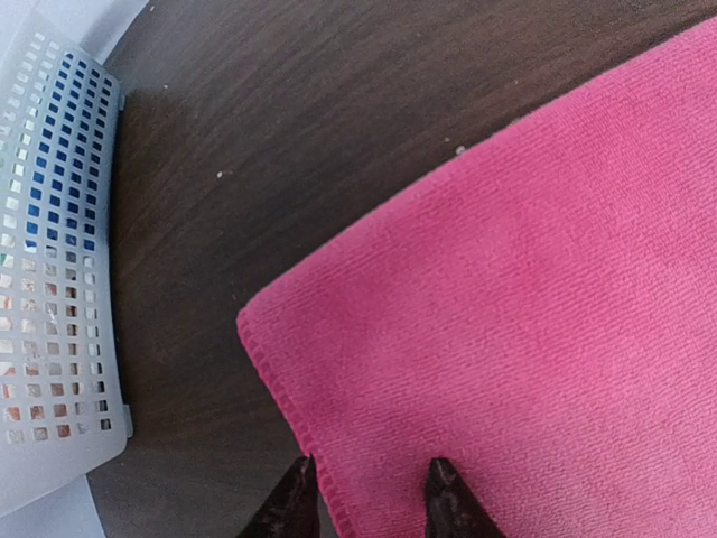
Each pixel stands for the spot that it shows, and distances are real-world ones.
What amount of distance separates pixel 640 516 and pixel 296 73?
0.187 m

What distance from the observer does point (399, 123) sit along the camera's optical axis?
0.111 metres

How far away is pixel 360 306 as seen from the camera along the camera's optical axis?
0.107m

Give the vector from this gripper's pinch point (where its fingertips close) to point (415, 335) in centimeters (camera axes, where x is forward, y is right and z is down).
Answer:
(0.5, 1.1, -3.8)

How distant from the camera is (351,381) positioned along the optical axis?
10.7 cm

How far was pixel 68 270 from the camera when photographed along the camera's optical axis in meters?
0.166

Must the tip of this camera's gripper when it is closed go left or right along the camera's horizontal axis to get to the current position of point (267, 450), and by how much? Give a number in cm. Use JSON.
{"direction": "left", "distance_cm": 3.9}

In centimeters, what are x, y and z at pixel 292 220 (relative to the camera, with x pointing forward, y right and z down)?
(12.9, -2.6, -2.1)

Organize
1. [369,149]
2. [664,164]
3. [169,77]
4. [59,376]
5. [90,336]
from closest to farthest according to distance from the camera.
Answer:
[664,164] < [369,149] < [59,376] < [90,336] < [169,77]

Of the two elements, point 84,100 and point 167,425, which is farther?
point 84,100

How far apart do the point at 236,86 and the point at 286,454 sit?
16.1 centimetres

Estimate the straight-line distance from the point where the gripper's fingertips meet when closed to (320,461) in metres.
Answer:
0.023

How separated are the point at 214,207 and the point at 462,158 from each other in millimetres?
109

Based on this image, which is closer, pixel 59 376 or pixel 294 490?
pixel 294 490

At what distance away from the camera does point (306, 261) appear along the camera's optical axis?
11.8 centimetres

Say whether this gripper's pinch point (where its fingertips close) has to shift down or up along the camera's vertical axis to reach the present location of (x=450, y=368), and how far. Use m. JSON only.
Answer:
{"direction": "up", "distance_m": 0.031}

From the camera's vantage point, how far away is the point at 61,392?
142mm

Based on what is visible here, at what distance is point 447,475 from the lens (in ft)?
0.261

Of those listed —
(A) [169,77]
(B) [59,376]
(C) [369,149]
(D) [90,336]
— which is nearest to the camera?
(C) [369,149]

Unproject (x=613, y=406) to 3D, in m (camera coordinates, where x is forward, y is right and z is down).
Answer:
(0.072, 0.057, 0.029)

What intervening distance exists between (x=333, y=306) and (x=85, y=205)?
0.190m

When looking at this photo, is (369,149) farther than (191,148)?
No

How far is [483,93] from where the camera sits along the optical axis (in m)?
0.098

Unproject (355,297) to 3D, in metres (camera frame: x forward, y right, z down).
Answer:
(0.108, -0.004, 0.005)

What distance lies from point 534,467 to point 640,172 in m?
0.077

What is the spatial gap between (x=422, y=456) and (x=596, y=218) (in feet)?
0.248

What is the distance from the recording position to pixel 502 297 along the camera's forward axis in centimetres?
8.8
